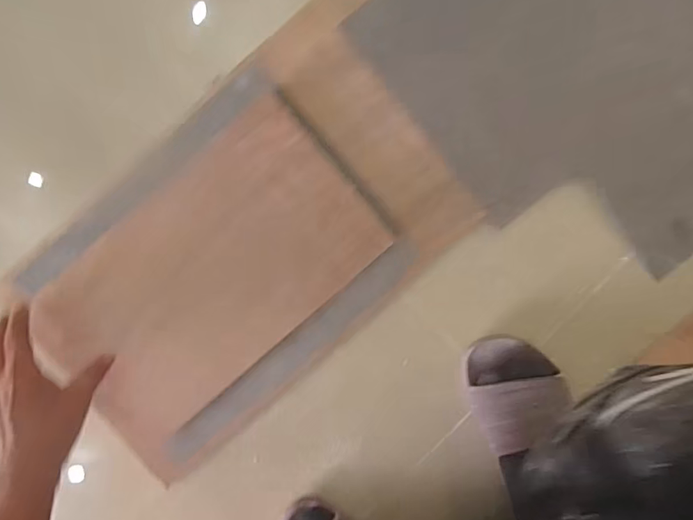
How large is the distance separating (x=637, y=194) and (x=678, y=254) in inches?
3.24

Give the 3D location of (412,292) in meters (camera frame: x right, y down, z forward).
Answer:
(0.071, 0.038, 0.548)

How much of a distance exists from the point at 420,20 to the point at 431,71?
0.175ft

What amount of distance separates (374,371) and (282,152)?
0.261 metres

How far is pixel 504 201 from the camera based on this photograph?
1.784ft

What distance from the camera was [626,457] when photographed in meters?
0.205

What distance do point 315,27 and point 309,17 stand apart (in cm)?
1.1

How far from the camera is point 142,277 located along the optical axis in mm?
479

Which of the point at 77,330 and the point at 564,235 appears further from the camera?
the point at 564,235

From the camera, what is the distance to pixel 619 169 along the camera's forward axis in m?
0.559

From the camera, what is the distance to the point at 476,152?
0.541m

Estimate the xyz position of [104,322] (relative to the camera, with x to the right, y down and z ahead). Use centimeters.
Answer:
(-25.6, 6.7, 47.7)

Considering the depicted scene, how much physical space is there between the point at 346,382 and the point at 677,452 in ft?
1.236

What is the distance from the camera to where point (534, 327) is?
1.828 feet

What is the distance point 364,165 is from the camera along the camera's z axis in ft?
1.739

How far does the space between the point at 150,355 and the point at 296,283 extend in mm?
172

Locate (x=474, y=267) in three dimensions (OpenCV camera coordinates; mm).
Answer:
(138, 10, 549)

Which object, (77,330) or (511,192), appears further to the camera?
(511,192)

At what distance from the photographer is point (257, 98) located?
49.5 centimetres

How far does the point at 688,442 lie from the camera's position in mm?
187

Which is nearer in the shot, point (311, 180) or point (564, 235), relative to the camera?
point (311, 180)
